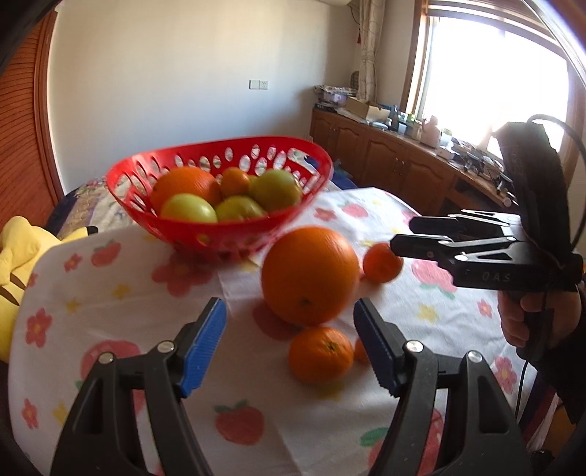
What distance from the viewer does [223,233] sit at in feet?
0.508

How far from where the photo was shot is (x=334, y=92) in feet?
5.463

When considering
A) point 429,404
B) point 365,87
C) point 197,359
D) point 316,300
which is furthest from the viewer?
point 365,87

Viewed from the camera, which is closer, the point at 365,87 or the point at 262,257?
the point at 262,257

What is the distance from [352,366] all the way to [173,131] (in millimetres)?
2032

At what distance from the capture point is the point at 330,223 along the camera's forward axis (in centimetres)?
32.1

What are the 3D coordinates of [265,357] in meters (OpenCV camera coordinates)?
(-0.021, 0.091, 0.162)

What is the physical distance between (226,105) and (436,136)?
1.680 m

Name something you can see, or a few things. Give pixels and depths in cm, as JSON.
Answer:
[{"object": "mandarin", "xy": [321, 354], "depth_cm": 13.2}, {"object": "red basket", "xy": [220, 231], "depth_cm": 15.0}, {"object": "flowered cloth", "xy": [110, 293], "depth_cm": 17.7}]

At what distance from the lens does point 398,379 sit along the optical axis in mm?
62

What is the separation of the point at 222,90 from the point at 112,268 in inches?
74.35

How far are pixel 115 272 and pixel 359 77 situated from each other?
2.234 m

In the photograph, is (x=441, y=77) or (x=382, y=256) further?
(x=441, y=77)

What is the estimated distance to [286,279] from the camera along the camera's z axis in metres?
0.150

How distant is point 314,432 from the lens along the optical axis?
0.116m

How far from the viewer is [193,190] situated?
0.699 feet

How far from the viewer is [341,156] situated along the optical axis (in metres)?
1.821

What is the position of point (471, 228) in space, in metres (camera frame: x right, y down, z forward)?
(0.176, -0.014, 0.168)
